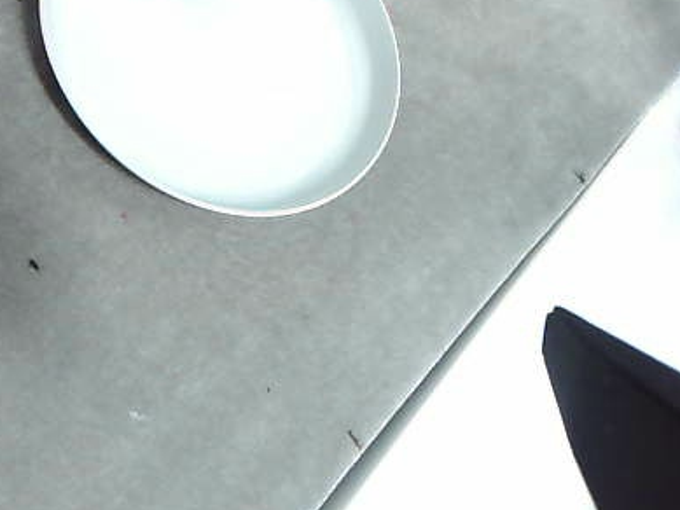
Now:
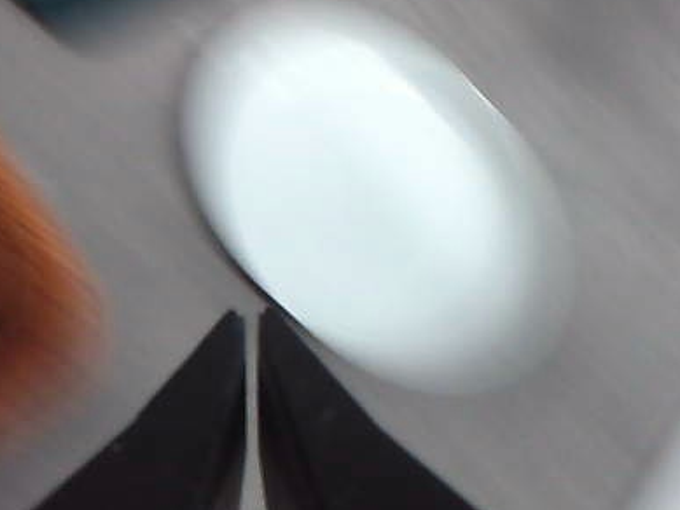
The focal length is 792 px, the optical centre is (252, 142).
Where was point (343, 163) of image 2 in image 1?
[196, 9]
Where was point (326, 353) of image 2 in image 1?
[172, 211]
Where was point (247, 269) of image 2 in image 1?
[86, 122]
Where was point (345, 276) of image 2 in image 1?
[195, 131]
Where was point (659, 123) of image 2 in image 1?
out of view
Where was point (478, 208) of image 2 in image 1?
[335, 63]
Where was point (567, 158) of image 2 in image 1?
[425, 14]
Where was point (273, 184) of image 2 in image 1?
[118, 29]
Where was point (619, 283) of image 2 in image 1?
[466, 140]
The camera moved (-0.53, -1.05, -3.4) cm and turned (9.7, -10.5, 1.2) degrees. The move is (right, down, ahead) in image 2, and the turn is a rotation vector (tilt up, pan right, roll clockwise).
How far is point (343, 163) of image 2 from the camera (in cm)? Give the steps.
Match in image 1: (196, 9)
Lens distortion: small
Without the rotation = (196, 9) rotated by (-9.7, 10.5, -1.2) degrees = (340, 144)
Disparity in y = 144 - 163 = -19 px
Pixels from centre = 144 - 142 = 2 px
Depth = (focal length * move down - pixels from centre * move ahead) / disparity = (792 * (-1.05) - 2 * (-3.4)) / (-19) = (-831.6 - (-6.8)) / (-19) = -824.8 / (-19) = 43.4 cm
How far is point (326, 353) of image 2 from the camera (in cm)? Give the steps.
Match in image 1: (172, 211)
Lens distortion: small
Without the rotation = (172, 211) rotated by (-9.7, 10.5, -1.2) degrees = (321, 350)
Disparity in x = 321 - 326 = -5 px, too small to triangulate
Depth by eye ≈ 38.2 cm
